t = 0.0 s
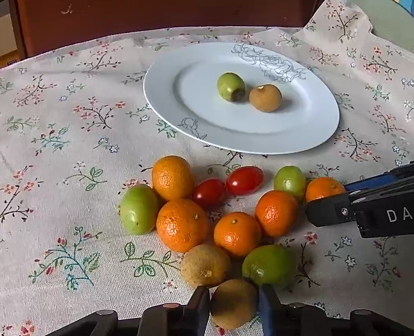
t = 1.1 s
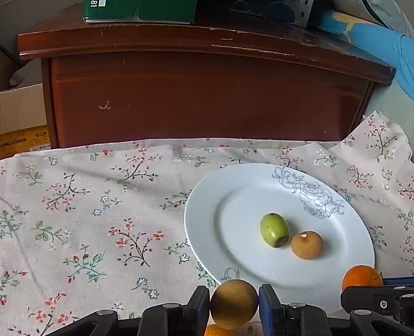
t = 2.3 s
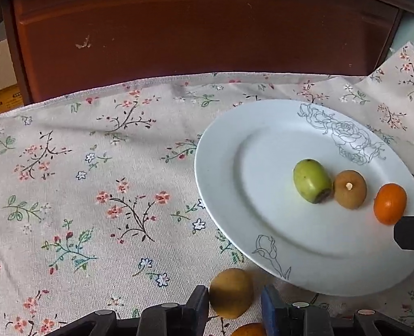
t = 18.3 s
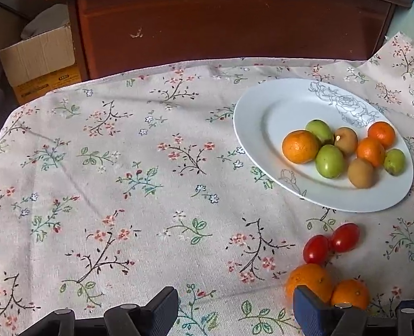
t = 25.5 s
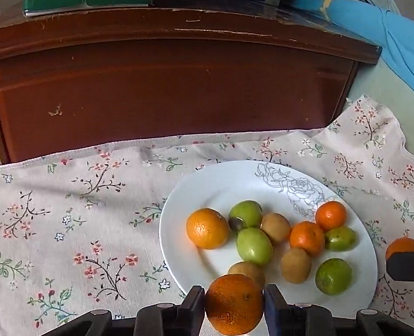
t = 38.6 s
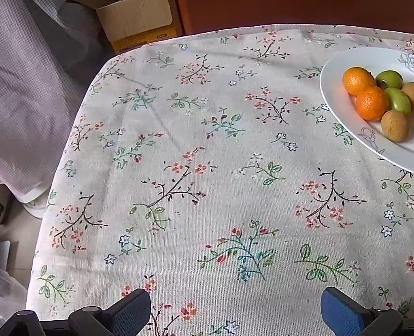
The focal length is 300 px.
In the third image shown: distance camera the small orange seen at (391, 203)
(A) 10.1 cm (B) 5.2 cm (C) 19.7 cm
C
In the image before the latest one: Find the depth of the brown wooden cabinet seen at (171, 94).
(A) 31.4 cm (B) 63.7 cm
A
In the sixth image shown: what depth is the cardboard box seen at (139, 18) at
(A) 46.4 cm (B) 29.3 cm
A
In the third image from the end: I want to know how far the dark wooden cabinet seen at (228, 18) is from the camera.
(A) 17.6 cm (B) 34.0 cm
B
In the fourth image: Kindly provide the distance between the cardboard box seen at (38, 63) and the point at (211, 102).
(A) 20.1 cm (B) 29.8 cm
B
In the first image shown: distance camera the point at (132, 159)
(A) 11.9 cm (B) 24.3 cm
B
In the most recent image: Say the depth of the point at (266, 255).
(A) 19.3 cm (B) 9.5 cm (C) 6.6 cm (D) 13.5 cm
A
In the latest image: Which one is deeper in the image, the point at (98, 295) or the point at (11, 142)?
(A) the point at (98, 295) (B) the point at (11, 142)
B
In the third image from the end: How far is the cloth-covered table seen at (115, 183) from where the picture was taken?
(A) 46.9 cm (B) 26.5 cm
B
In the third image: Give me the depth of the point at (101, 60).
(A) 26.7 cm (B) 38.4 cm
A
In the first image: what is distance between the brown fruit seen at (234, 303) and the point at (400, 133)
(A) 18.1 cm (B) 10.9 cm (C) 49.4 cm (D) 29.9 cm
D
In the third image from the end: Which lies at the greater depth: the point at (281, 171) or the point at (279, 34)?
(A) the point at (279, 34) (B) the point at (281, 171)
A
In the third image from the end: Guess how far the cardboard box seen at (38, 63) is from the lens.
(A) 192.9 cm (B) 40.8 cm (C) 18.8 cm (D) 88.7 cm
B
